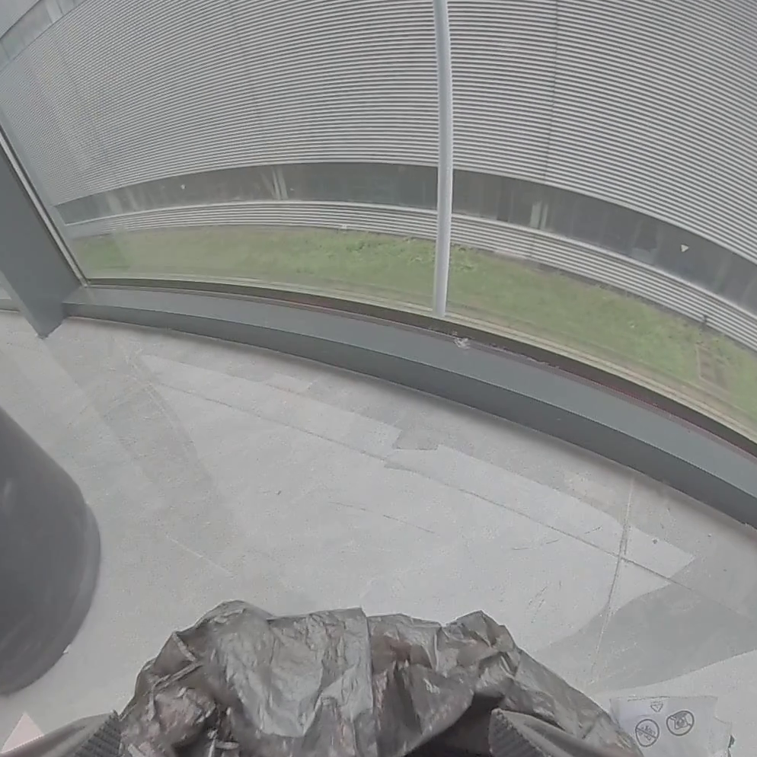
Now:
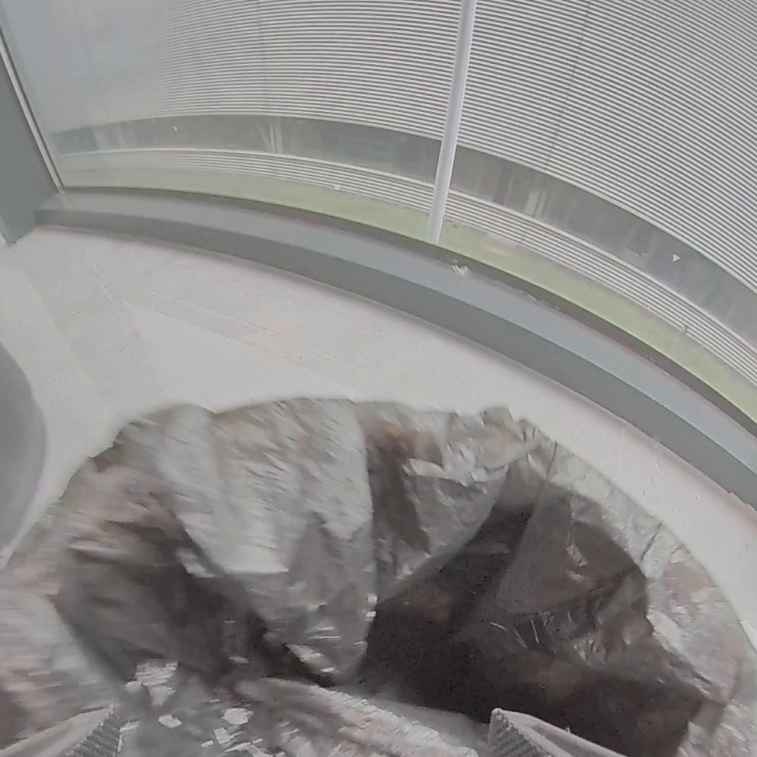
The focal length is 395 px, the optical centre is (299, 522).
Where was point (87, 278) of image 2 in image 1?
[119, 374]
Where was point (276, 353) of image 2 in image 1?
[299, 444]
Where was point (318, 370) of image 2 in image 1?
[338, 458]
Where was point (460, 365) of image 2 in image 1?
[470, 437]
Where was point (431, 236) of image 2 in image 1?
[434, 303]
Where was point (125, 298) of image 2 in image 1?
[156, 395]
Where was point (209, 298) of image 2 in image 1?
[233, 391]
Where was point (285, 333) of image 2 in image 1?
[305, 422]
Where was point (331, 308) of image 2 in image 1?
[345, 392]
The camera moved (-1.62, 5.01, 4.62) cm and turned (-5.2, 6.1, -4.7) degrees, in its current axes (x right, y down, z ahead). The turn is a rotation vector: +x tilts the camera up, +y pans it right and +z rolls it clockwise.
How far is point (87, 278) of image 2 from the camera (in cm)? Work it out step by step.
Same point in image 1: (119, 374)
Lens distortion: too large to triangulate
Depth by eye ≈ 53.8 cm
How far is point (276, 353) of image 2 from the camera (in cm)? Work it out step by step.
Same point in image 1: (299, 444)
Lens distortion: too large to triangulate
Depth by eye ≈ 43.2 cm
